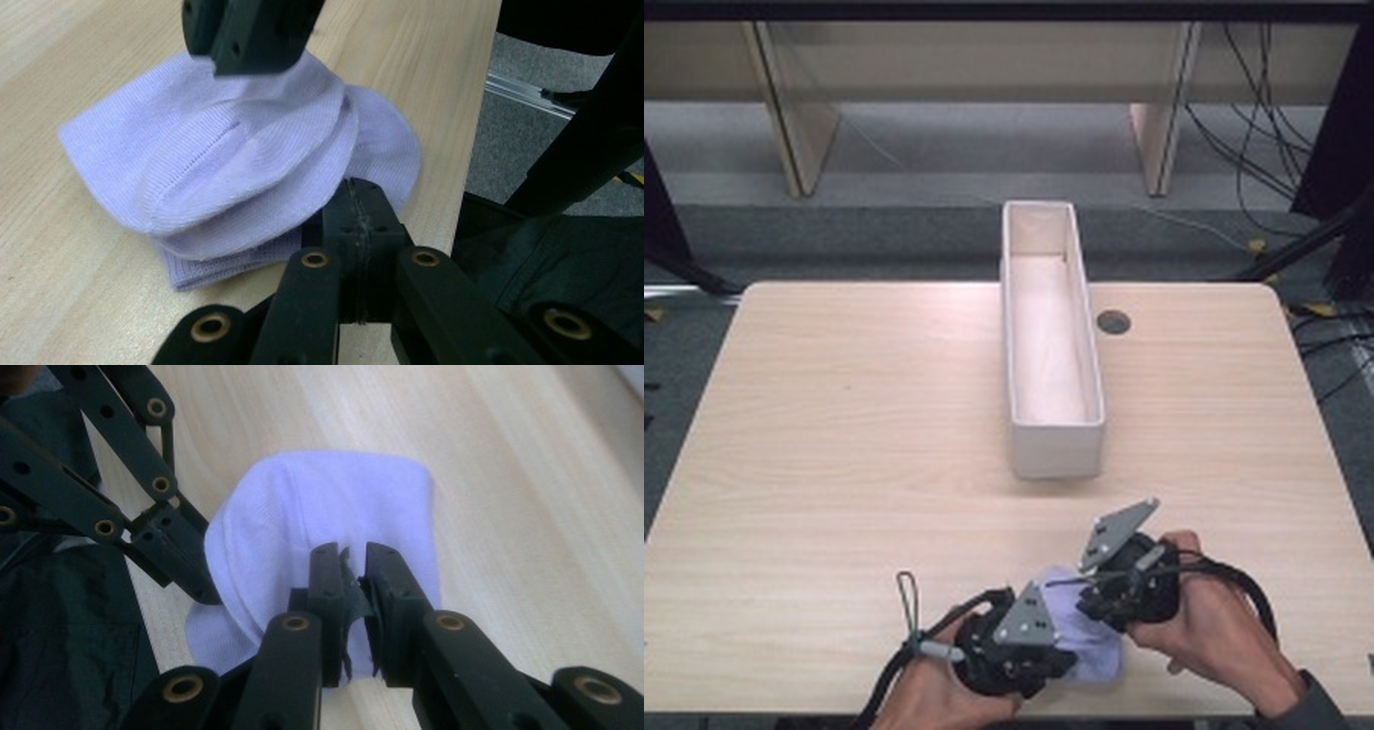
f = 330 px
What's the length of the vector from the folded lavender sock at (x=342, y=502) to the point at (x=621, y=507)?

5.5 inches

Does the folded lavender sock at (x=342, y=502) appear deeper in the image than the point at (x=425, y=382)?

no

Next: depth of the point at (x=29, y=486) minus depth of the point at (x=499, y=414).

-3.0 inches

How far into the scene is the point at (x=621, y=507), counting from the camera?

6.0 inches

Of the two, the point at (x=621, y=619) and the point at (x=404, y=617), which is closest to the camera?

the point at (x=404, y=617)

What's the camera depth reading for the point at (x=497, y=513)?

6.0 inches

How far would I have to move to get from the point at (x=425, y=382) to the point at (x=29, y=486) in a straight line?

6.6 inches

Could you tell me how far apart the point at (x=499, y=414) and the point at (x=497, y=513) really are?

2.0 inches

